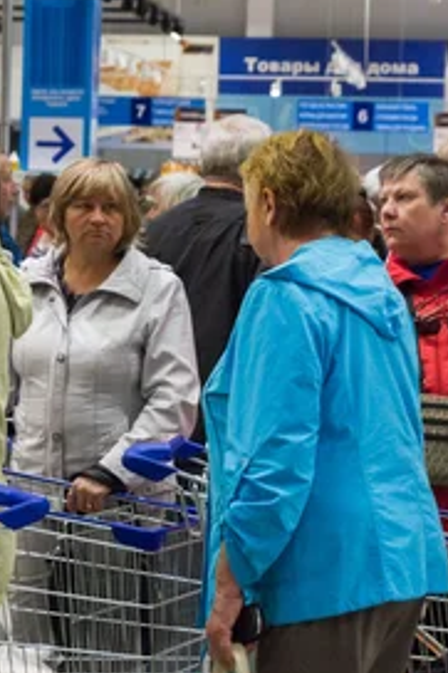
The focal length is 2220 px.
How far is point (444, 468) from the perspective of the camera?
5.24 m

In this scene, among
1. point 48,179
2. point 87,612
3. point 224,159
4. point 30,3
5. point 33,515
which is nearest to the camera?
point 33,515

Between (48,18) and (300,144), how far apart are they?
13.9 m

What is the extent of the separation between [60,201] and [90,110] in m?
12.0

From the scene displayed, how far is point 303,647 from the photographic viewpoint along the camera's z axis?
13.0ft

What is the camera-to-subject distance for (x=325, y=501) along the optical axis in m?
3.96

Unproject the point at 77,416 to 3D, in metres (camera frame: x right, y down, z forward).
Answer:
(-0.37, 0.20, 5.55)

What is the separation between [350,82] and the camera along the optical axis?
33684 millimetres

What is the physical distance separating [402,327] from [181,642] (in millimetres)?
1045

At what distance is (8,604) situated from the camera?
15.8 ft

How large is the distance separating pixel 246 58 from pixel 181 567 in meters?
28.8

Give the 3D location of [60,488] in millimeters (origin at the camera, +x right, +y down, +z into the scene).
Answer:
(-393, 366, 5318)

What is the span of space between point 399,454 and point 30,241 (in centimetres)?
640

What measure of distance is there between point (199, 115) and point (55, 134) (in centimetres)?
1450

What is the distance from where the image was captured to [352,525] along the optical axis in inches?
155

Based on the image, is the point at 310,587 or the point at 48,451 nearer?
the point at 310,587

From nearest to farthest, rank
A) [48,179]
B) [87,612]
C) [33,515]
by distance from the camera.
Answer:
[33,515], [87,612], [48,179]

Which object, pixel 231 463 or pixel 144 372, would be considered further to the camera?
pixel 144 372

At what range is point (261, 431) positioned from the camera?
3.89 meters

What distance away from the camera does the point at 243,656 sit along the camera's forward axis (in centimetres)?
392

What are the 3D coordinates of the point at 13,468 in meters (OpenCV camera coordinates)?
(-0.54, 0.34, 5.65)

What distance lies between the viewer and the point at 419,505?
13.3ft
